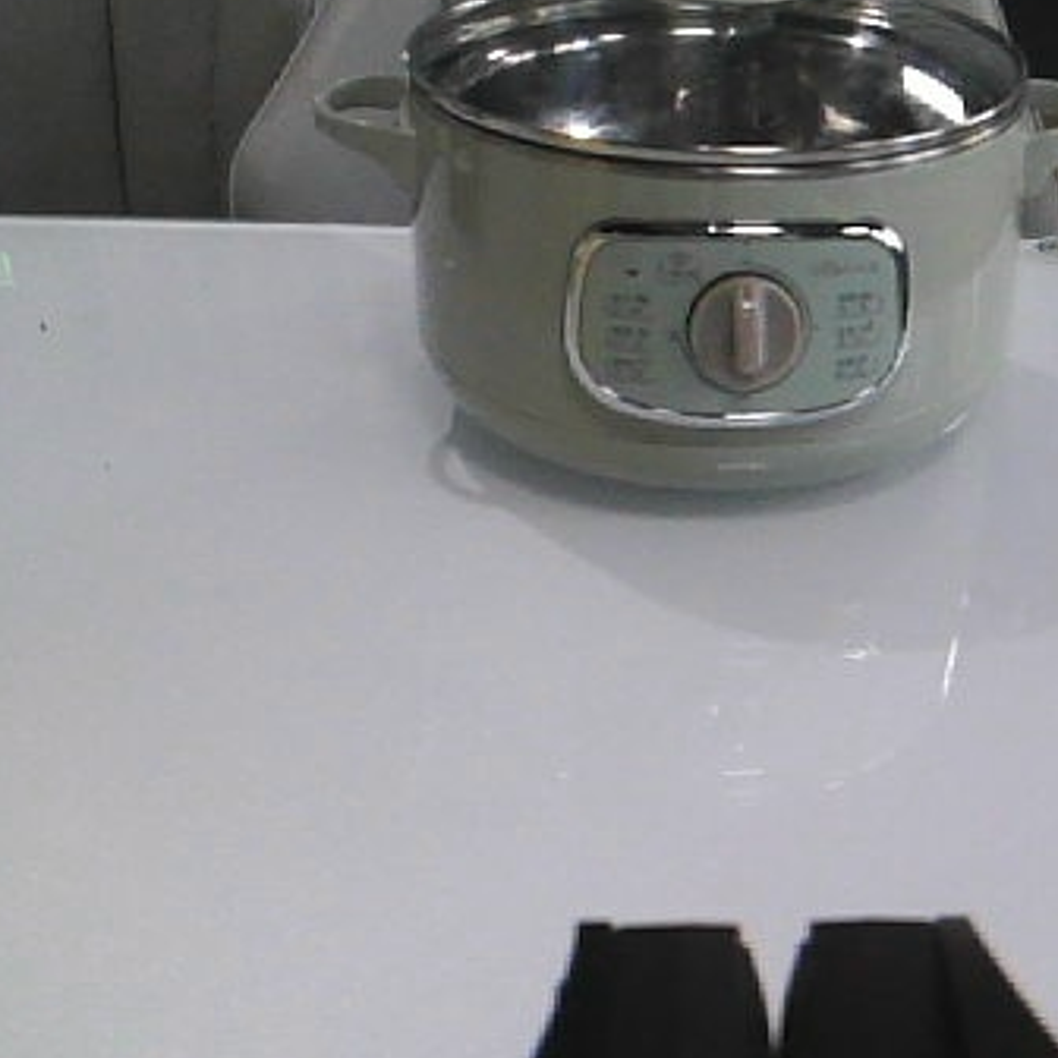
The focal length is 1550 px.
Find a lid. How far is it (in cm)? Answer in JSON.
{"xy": [716, 58], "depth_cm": 56.7}
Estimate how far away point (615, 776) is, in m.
0.471
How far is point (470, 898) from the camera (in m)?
0.429
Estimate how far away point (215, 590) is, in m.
0.546
